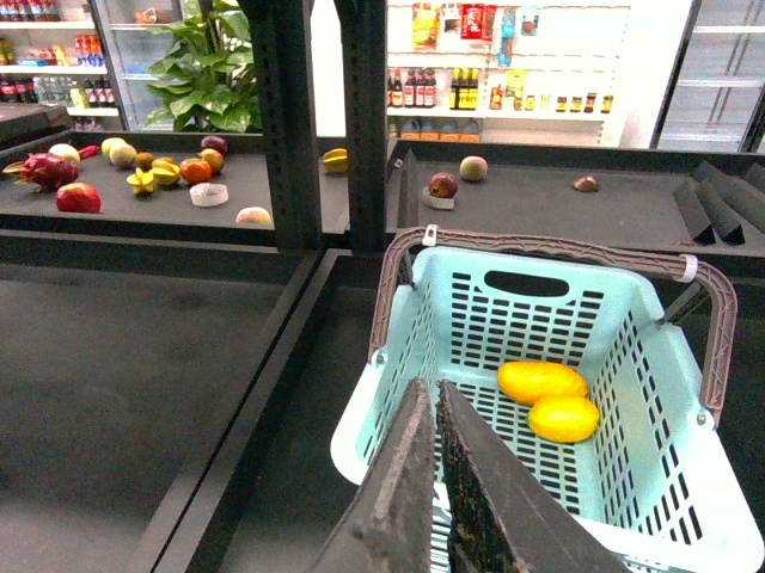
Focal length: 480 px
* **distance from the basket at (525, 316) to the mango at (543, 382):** 90 millimetres
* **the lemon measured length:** 84 millimetres
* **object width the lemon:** 56 millimetres
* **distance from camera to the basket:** 648 millimetres
